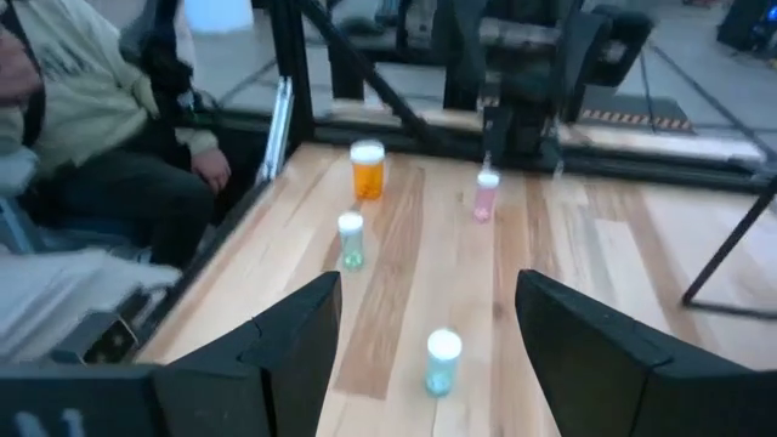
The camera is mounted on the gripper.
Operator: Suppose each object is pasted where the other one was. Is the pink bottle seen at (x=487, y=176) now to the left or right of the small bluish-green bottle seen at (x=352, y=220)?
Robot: left
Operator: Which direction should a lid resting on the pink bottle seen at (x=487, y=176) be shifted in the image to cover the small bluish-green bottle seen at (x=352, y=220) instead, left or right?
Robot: left
